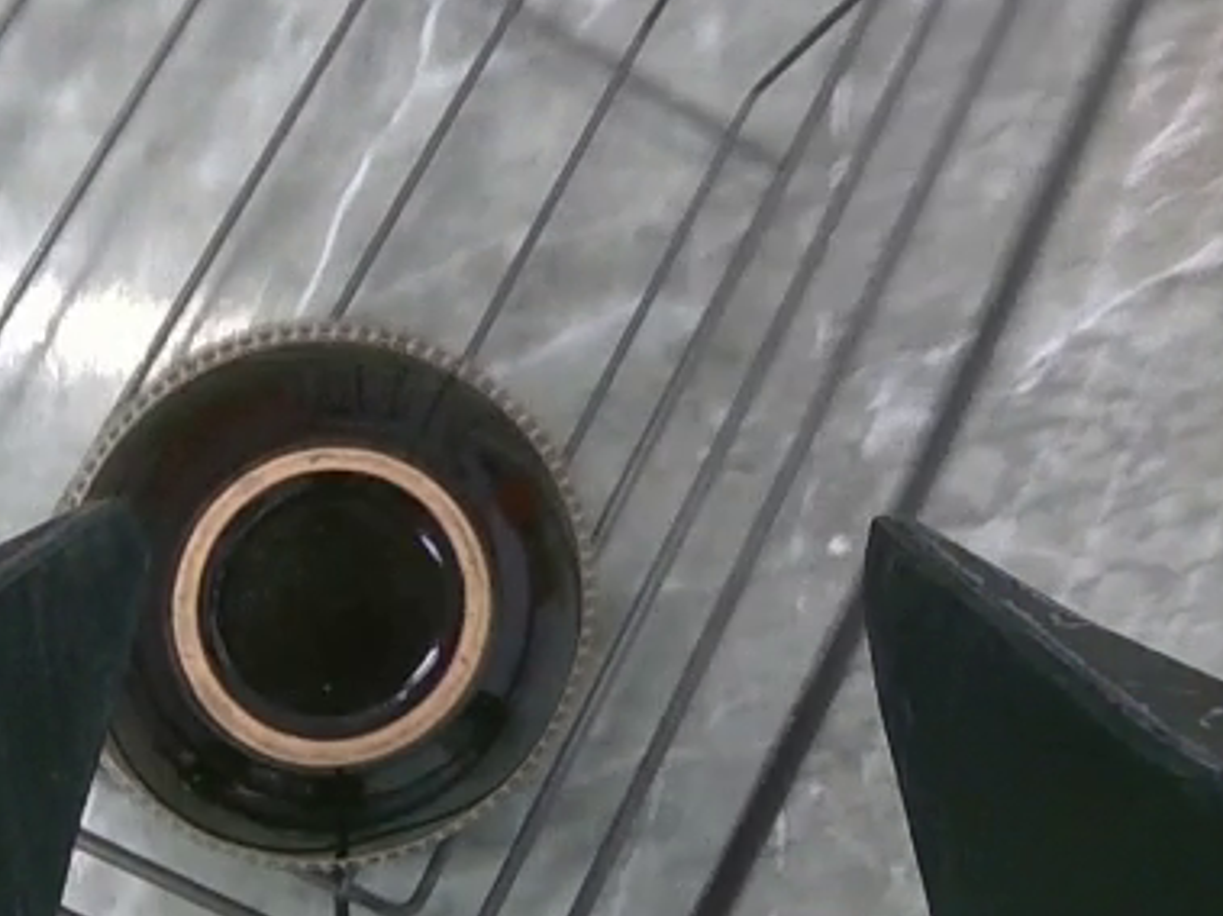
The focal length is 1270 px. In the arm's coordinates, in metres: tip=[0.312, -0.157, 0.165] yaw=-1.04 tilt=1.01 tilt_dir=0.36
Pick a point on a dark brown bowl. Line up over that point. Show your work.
Dark brown bowl: pixel (333, 630)
Where the gripper would land: (415, 532)
Offset right in the image ≈ -0.013 m
Offset up in the image ≈ -0.017 m
Image right, in the arm's axes = (cos(yaw), sin(yaw)) = (cos(-1.04), sin(-1.04)) = (0.506, -0.862)
Image up, in the arm's axes = (-sin(yaw), cos(yaw)) = (0.862, 0.506)
Move = offset right · image right + offset up · image up = -0.013 · (0.506, -0.862) + (-0.017) · (0.862, 0.506) = (-0.021, 0.003) m
Target = tip + move = (0.312, -0.157) + (-0.021, 0.003) = (0.291, -0.154) m
Distance to move = √((-0.021)² + 0.003²) = 0.021 m
Lined up already (within 0.02 m)? 0.021 ≥ 0.02, so no
